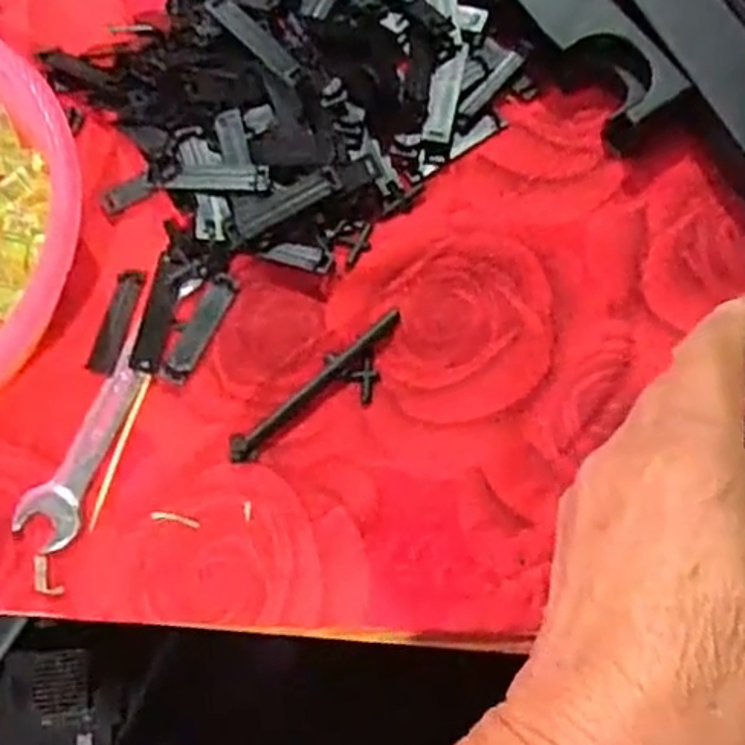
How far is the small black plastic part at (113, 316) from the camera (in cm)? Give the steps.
Endpoints: (136, 269), (97, 373)
True size ≈ 4.1 cm
Size in the image = √((136 - 97)² + (373 - 269)²) = 111 px
Focal length ≈ 910 px
Distance = focal length × true size / size in the image = 910 × 4.1 / 111 = 33.6 cm
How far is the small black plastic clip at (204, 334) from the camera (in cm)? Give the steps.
Endpoints: (229, 276), (169, 379)
True size ≈ 4.4 cm
Size in the image = √((229 - 169)² + (379 - 276)²) = 119 px
Distance = focal length × true size / size in the image = 910 × 4.4 / 119 = 33.6 cm
